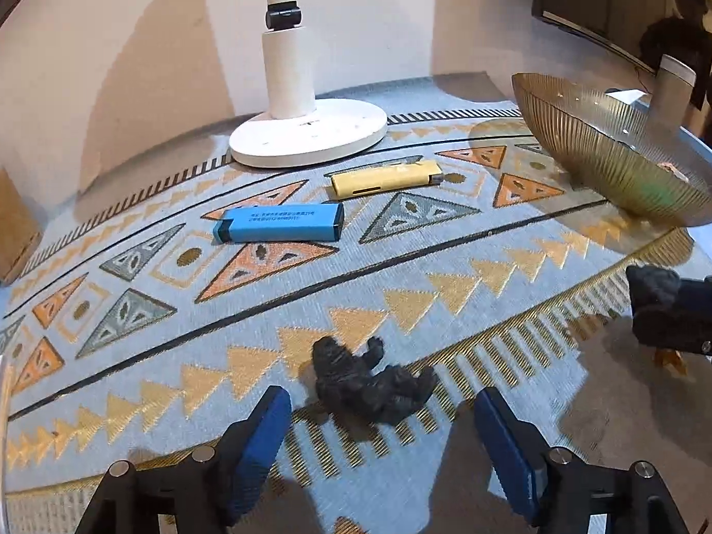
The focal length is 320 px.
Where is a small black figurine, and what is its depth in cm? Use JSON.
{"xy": [390, 395], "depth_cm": 11.4}
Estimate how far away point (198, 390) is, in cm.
12.3
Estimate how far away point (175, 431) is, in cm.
11.0
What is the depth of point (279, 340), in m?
0.14
